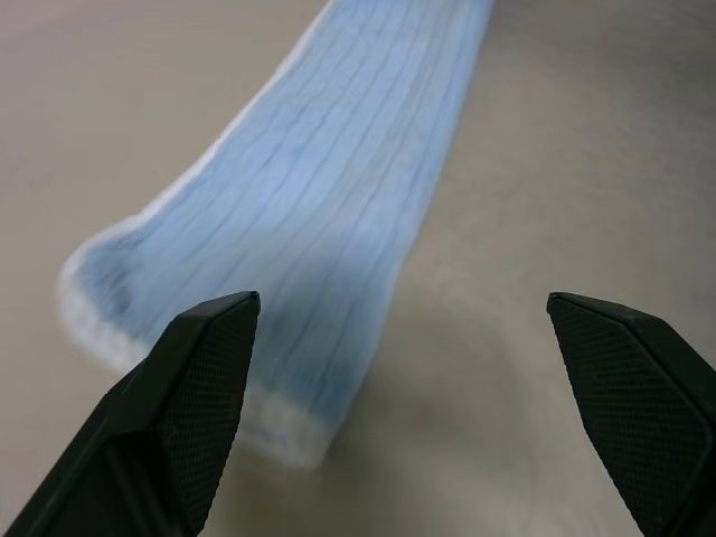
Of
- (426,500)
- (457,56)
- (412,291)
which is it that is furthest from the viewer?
(457,56)

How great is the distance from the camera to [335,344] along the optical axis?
0.472 ft

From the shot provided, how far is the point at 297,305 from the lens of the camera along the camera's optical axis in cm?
14.9

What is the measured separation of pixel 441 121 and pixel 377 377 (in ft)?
0.441

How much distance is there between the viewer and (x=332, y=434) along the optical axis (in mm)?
128

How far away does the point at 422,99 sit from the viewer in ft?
0.730

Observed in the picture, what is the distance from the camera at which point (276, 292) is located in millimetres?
151

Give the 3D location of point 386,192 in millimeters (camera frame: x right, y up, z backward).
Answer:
(12, 32, -185)

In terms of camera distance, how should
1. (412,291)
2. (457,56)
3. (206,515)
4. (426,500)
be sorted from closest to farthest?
(206,515)
(426,500)
(412,291)
(457,56)

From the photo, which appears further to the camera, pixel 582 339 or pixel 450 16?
pixel 450 16

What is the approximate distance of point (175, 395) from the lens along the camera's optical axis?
0.203ft

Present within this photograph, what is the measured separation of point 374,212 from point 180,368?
0.405ft

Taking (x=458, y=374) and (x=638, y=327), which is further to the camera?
(x=458, y=374)

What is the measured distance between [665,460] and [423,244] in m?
0.117

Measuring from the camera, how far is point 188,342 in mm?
70

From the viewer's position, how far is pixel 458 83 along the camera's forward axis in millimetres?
232

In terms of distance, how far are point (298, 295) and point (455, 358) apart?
57mm

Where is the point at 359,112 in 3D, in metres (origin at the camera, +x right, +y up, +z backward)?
(0.001, 0.077, -0.216)

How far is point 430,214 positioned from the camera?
184 millimetres

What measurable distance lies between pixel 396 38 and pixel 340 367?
0.668 feet

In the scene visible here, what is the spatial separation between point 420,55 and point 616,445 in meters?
0.225

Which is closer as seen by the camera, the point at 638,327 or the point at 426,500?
the point at 638,327

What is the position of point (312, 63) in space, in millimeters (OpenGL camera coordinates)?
(-25, 116, -246)
